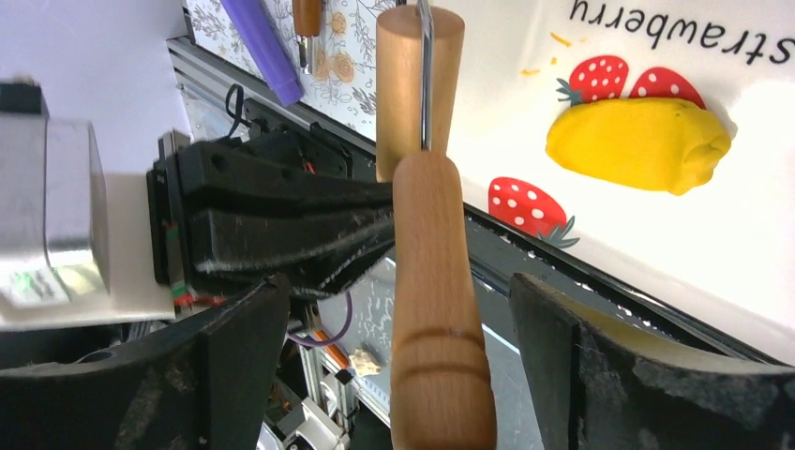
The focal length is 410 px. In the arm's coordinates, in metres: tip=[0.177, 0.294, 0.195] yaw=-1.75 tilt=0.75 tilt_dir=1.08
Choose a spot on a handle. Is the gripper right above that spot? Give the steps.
Handle: pixel (436, 309)
Going straight down, the gripper lands at: (590, 124)
Gap right in the image: about 0.025 m (measured in the arm's xy plane; from this camera angle, the point appears left of the landing spot)
Gap up in the image: about 0.012 m (measured in the arm's xy plane; from this camera angle, the point appears below the landing spot)
Image right, in the arm's axes = (cos(yaw), sin(yaw)) = (cos(-1.75), sin(-1.75)) = (-0.178, -0.984)
Image up, in the arm's axes = (-sin(yaw), cos(yaw)) = (0.984, -0.178)
Move = gap right * image right + gap up * image up = 0.025 * (-0.178, -0.984) + 0.012 * (0.984, -0.178) = (0.007, -0.027) m
Target = tip + move = (0.177, 0.294) + (0.007, -0.027) = (0.184, 0.267) m
Length of the move = sqrt(0.007^2 + (-0.027)^2) = 0.028 m
Lined up (within 0.02 m)? 0.028 >= 0.02, so no
